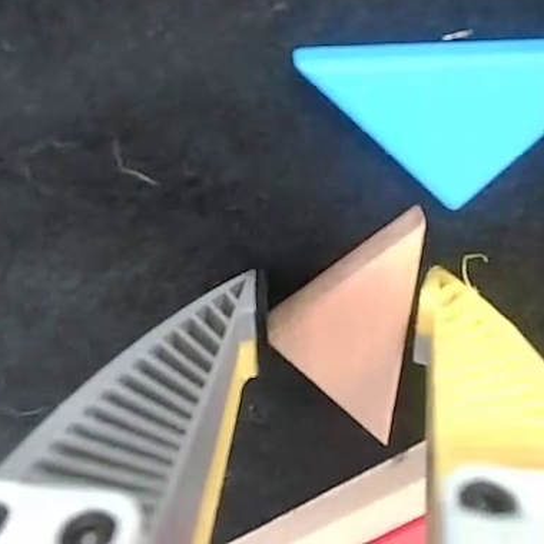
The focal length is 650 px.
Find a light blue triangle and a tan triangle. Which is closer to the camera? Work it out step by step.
Light blue triangle: at (460, 100), depth ≈ 10.9 cm
Tan triangle: at (351, 344), depth ≈ 13.0 cm
Depths: 10.9 < 13.0
Closer to the camera: light blue triangle
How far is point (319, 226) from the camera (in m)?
0.12
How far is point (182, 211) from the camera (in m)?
0.12
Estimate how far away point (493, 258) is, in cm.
12.6
